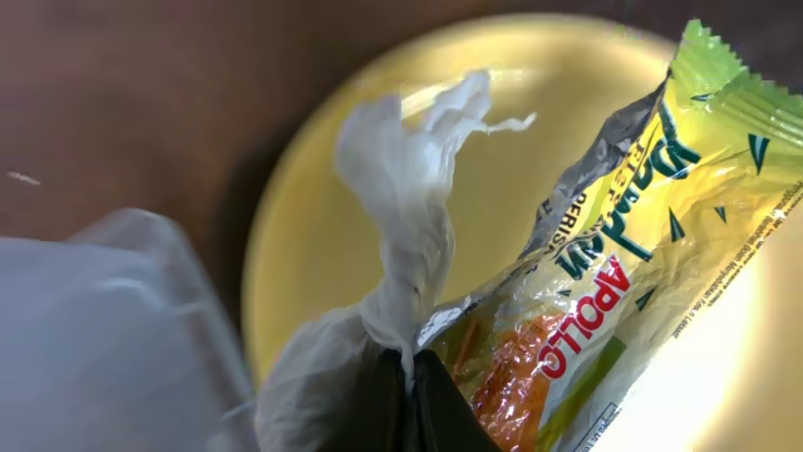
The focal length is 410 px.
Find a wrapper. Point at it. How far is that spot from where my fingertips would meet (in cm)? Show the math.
Where the fingertips would meet: pixel (400, 371), depth ≈ 9.5 cm
Wrapper: pixel (661, 212), depth ≈ 9.0 cm
Forward = object depth − fingertip depth = 9.0 − 9.5 = -0.5 cm
Right of the fingertips ≈ 5.8 cm
Down from the fingertips ≈ -3.7 cm
Distance = √(forward² + right² + down²) = √((-0.5)² + 5.8² + (-3.7)²) = 6.9 cm
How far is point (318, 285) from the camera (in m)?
0.14
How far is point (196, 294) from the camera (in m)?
0.16
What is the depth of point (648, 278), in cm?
9.1
